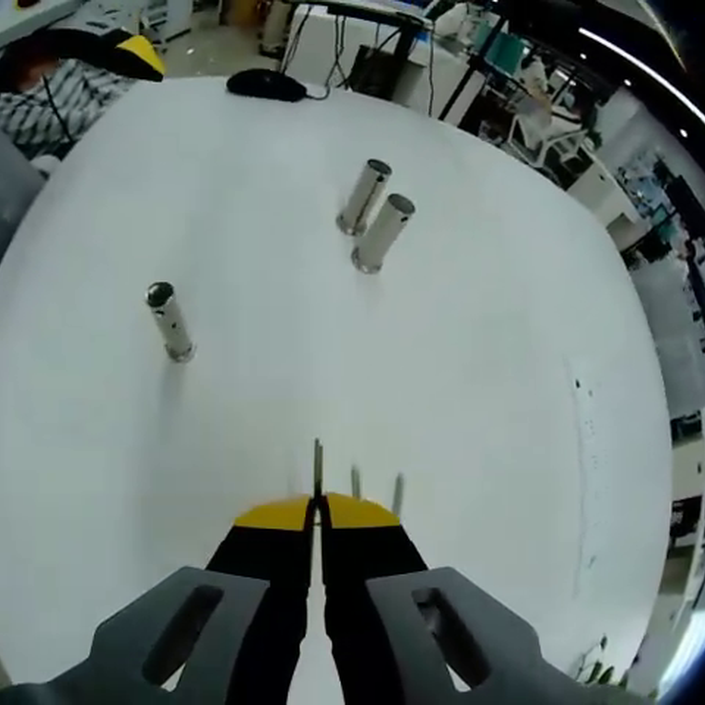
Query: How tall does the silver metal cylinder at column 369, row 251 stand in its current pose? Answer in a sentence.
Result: Its top is 64mm up.
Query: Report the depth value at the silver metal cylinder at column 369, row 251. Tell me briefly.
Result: Estimated at 211mm.
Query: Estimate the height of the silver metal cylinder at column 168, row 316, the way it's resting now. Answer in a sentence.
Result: It stands 64mm high.
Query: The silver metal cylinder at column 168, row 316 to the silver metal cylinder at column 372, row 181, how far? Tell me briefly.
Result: About 162mm.
